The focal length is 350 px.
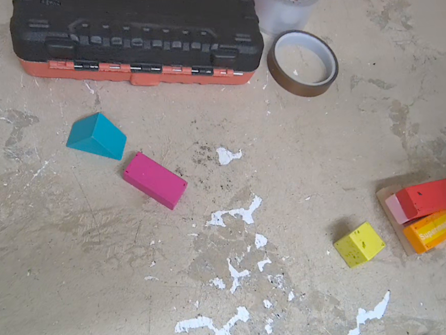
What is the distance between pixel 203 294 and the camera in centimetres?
31.5

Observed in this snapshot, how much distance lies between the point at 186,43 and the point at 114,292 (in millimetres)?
249

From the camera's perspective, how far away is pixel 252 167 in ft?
1.311

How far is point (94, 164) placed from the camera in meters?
0.348

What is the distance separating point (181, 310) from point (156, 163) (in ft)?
0.454

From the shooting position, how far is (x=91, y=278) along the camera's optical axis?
0.966 feet

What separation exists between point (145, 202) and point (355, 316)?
235mm

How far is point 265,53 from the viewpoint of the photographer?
0.490 meters

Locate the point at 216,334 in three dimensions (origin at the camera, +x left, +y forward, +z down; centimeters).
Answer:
(0.6, 30.1, 14.2)

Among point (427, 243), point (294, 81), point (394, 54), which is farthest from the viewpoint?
point (394, 54)

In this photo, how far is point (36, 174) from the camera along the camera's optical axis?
0.326m

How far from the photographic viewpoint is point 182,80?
41.7 cm

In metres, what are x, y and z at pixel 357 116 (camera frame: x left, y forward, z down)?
(-0.170, 0.481, -0.057)

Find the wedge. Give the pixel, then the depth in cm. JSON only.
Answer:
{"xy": [96, 135], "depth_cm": 33.6}

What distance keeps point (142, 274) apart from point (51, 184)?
0.124 m

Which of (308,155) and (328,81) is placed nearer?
(308,155)

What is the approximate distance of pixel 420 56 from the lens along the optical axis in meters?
0.577

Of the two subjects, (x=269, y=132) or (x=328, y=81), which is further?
(x=328, y=81)
